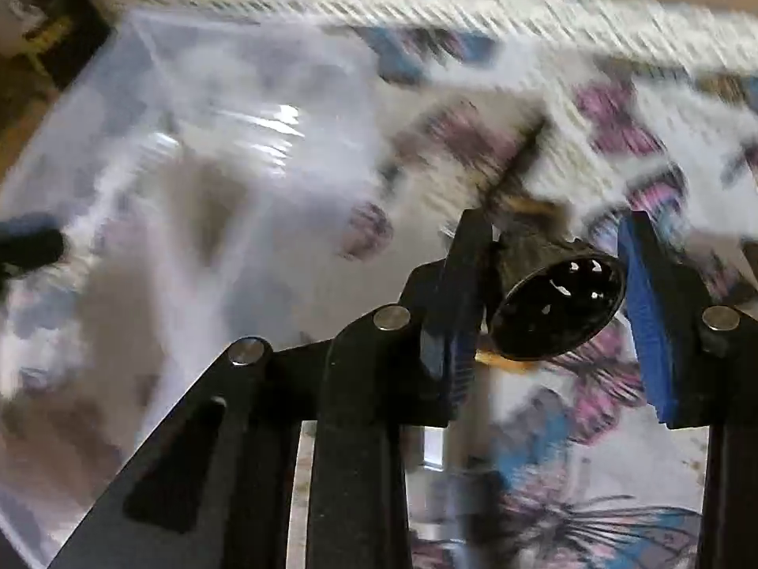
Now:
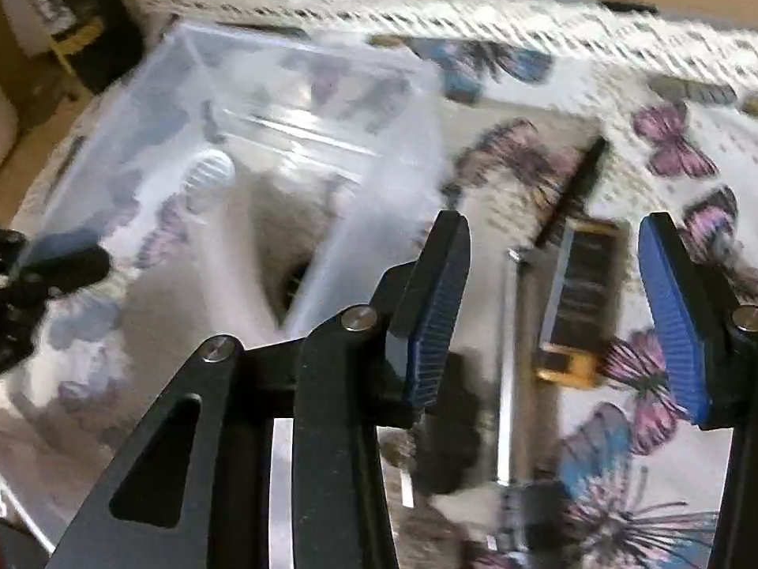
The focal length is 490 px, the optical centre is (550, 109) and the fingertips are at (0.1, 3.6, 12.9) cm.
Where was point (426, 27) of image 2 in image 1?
[374, 14]
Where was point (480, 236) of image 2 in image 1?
[419, 217]
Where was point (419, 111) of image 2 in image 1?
[364, 96]
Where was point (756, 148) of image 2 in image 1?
[707, 124]
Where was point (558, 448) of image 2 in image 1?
[492, 435]
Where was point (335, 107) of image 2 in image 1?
[283, 93]
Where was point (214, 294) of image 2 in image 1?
[161, 276]
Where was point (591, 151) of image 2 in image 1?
[532, 131]
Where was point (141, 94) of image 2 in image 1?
[98, 84]
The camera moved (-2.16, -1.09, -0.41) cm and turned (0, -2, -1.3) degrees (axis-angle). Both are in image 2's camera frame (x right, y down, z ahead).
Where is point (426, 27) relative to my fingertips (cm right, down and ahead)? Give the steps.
In image 1: (374, 14)
Lens distortion: too large to triangulate
Estimated depth ~ 30.1 cm
Right of the camera ~ -7.9 cm
Down from the camera ~ -5.2 cm
Offset = (right, down, depth) - fingertips = (-7.9, -5.2, 30.1) - (0.1, 3.6, 12.9) = (-8.0, -8.8, 17.2) cm
Between the fingers? no
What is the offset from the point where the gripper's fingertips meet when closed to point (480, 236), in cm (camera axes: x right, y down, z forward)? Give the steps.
In image 1: (419, 217)
Lens distortion: too large to triangulate
Estimated depth ~ 21.8 cm
Right of the camera ~ -3.2 cm
Down from the camera ~ 5.8 cm
Offset = (right, down, depth) - fingertips = (-3.2, 5.8, 21.8) - (0.1, 3.6, 12.9) = (-3.3, 2.2, 8.9) cm
Between the fingers? no
